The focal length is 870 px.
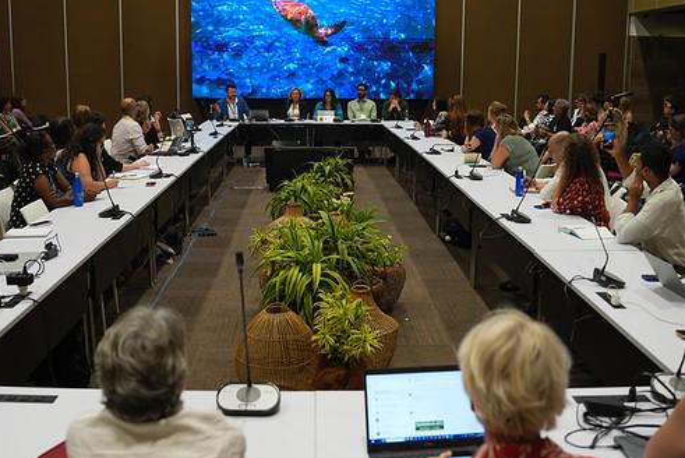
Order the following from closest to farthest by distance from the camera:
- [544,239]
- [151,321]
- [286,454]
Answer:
[151,321], [286,454], [544,239]

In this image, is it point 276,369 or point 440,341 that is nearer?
point 276,369

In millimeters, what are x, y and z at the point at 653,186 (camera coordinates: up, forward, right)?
(208, 4291, 1518)

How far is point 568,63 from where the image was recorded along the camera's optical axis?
13.6m

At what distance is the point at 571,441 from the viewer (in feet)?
7.31

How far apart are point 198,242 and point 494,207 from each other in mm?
2790

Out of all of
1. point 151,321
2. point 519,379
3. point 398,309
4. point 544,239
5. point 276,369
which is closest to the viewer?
point 519,379

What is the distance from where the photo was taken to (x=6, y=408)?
7.89 feet

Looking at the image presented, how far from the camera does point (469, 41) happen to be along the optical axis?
13529mm

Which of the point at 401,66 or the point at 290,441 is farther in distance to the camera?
the point at 401,66

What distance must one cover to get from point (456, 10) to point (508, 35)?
89cm

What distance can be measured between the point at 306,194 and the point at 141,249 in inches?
45.6

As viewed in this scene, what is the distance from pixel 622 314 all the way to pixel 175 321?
6.60 feet

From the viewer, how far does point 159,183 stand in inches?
248

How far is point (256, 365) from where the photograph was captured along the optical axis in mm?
3512

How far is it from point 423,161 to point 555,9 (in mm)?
6317

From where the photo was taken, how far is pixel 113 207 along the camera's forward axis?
5.13 metres

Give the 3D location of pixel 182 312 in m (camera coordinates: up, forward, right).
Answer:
(-0.51, 5.30, -0.98)

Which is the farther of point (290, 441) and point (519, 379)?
point (290, 441)

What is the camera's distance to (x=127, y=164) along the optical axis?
7087 mm

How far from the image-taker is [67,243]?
4342 millimetres

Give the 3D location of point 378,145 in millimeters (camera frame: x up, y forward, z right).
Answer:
(1160, 12203, 506)

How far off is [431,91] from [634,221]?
9.12 metres
